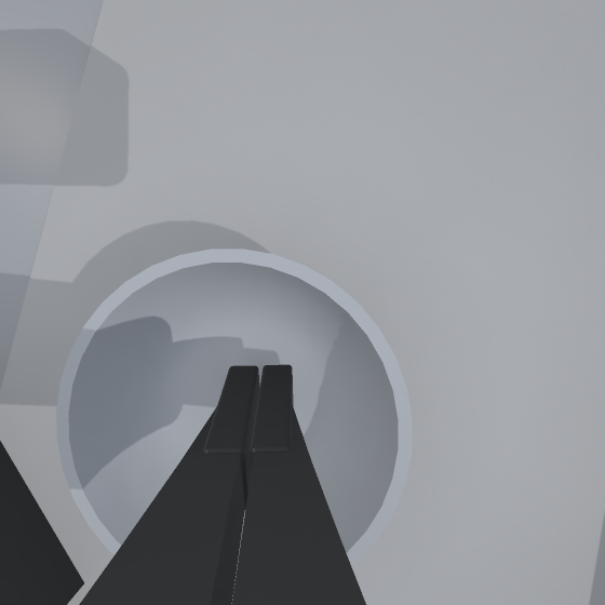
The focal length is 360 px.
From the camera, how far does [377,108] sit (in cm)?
10.2

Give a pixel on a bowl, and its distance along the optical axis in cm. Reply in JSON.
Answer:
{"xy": [179, 370], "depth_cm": 10.4}

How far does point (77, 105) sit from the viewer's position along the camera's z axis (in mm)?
108

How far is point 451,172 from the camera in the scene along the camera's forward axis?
3.96 inches

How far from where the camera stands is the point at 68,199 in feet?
0.358

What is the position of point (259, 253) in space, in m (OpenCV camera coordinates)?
(-0.009, -0.011, 0.079)

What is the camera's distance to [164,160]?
0.107 metres

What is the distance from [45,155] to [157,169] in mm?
36

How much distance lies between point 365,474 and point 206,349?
0.053 m

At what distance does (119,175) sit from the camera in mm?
108

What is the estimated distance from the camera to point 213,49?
0.342ft

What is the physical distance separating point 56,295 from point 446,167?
12.0 centimetres

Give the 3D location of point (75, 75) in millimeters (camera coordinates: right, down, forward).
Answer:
(-68, -68, 109)

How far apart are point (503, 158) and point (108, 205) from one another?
0.372 feet

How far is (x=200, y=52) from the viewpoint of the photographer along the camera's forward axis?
10.5cm
